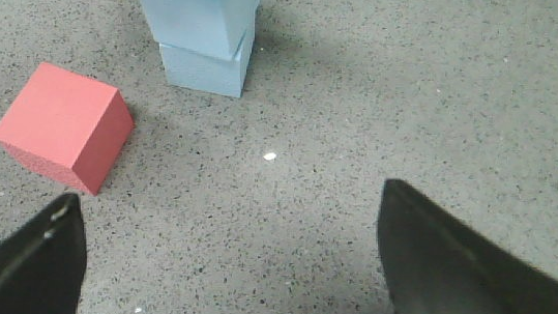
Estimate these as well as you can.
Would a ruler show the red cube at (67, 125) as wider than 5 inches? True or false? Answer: false
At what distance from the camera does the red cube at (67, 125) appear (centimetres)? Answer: 33.2
